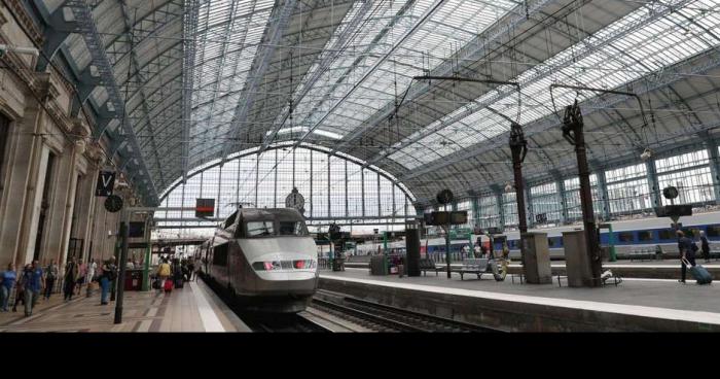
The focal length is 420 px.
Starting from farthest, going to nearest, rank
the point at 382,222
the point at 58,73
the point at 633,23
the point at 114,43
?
the point at 382,222 → the point at 633,23 → the point at 114,43 → the point at 58,73

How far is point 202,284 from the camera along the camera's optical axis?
24.6 meters

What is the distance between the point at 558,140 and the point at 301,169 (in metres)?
34.7

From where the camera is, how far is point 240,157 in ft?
201

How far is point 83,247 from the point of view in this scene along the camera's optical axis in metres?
23.5

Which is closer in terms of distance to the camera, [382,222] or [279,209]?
[279,209]

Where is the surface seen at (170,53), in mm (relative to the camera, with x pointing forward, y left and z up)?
(26734, 12044, 8650)

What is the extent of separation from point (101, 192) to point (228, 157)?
1752 inches

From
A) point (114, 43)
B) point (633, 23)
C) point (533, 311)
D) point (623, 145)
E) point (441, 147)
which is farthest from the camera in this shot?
point (441, 147)

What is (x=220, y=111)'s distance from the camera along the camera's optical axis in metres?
41.4

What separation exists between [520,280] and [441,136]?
1546 inches

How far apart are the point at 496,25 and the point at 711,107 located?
65.8 ft

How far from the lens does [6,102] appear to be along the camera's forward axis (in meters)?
14.0

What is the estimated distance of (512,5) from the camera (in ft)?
86.7

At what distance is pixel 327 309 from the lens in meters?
16.0

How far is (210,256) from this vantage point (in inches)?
769

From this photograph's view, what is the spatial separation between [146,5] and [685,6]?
26.9 metres

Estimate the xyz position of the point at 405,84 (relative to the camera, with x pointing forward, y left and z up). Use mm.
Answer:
(42469, -4615, 10526)

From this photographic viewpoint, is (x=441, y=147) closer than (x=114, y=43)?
No

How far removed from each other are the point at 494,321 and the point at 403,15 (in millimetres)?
19045

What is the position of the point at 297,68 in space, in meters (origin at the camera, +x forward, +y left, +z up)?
(38.84, 5.74, 11.14)

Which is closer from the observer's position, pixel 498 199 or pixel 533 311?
pixel 533 311

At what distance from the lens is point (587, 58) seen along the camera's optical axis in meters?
32.3
